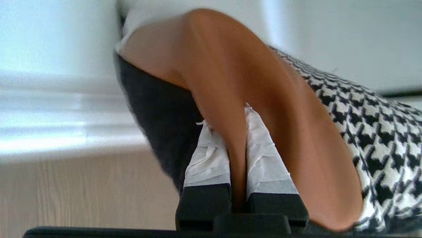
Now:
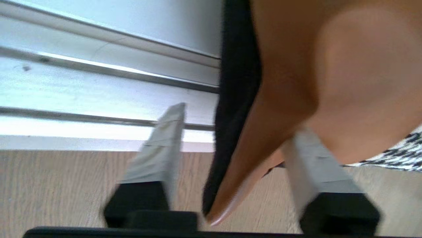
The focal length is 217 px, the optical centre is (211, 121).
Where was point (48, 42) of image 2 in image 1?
out of view
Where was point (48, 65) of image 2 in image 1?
out of view
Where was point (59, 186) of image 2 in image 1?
out of view
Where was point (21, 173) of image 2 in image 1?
out of view
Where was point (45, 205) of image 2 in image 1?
out of view
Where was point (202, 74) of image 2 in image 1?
[89, 104]
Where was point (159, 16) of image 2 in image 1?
[46, 73]
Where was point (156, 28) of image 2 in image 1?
[45, 81]
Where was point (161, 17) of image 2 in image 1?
[47, 73]
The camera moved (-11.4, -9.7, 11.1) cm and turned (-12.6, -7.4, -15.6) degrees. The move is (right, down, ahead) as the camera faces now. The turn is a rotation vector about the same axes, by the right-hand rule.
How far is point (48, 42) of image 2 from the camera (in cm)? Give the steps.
Same point in image 1: out of view, so can't triangulate
Estimated depth ~ 16.1 cm
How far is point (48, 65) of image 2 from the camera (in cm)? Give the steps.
Same point in image 1: out of view, so can't triangulate
Estimated depth ~ 16.4 cm
